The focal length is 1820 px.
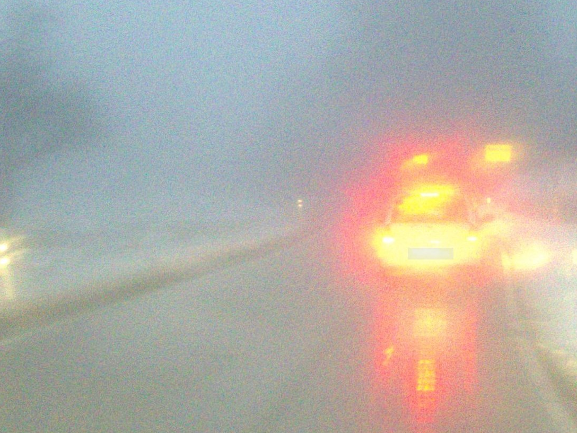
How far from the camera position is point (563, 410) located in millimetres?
12630

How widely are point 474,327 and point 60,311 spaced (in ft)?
24.8

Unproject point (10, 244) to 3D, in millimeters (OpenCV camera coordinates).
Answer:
(-3209, 317, 20985)

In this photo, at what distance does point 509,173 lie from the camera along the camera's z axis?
63.7m

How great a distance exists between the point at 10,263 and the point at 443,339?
25.6 ft

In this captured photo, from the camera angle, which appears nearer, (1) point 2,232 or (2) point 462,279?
(1) point 2,232

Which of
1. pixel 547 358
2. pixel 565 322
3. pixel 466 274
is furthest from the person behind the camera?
pixel 466 274

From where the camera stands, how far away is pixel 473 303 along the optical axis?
26423mm

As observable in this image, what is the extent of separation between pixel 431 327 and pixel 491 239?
5.09ft

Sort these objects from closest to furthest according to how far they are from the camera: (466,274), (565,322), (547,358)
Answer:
(547,358) → (565,322) → (466,274)

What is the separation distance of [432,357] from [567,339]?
332 inches

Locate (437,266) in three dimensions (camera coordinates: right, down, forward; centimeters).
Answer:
(217, 73, 2647)

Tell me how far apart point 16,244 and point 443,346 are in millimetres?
7817

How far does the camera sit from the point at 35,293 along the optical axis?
21.5 meters

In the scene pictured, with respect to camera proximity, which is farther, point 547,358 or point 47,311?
point 47,311

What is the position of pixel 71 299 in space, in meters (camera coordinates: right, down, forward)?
(-2.71, 1.02, 22.68)

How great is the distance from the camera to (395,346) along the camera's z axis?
26.5 meters

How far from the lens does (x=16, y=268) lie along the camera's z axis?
21.1m

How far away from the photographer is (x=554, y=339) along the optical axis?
59.1 feet

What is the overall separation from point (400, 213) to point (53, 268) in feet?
23.1

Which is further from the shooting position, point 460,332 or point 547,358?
point 460,332

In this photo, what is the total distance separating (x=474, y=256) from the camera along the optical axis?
26463 millimetres

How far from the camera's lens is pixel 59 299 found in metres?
22.6
